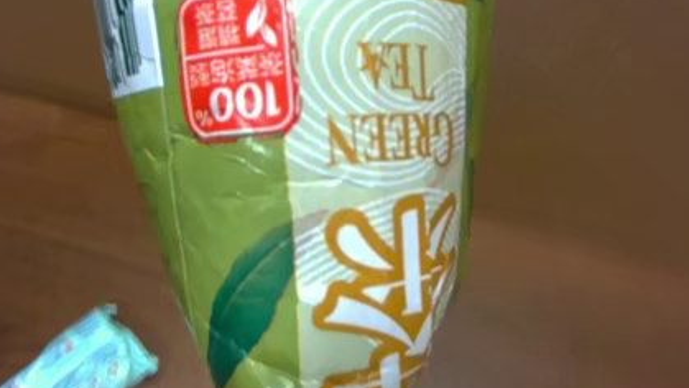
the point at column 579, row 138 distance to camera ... 46.5 centimetres
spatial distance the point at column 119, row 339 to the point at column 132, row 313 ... 4.8 centimetres
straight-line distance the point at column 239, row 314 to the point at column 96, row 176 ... 55.4 centimetres
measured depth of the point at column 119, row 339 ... 42.3 centimetres
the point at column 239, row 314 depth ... 6.3 centimetres
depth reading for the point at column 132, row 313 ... 47.0 centimetres
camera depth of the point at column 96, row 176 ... 55.5 centimetres
